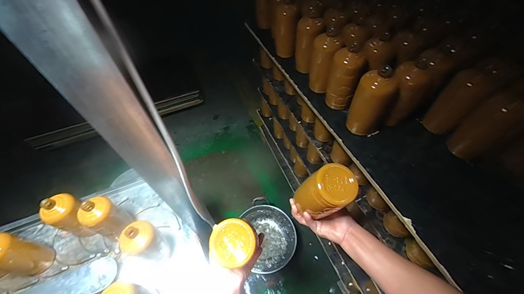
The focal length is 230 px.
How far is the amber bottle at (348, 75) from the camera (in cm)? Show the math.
Endpoints: (358, 42), (329, 107)
Real size: about 20.3 cm
Size in the image = sqrt((358 - 329)^2 + (107 - 42)^2) = 71 px
Depth = focal length * real size / size in the image = 230 * 20.3 / 71 = 65.8 cm
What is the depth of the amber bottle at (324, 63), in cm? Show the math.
Endpoints: (334, 27), (310, 89)
Real size: about 20.2 cm
Size in the image = sqrt((334 - 310)^2 + (89 - 27)^2) = 66 px
Depth = focal length * real size / size in the image = 230 * 20.2 / 66 = 70.4 cm
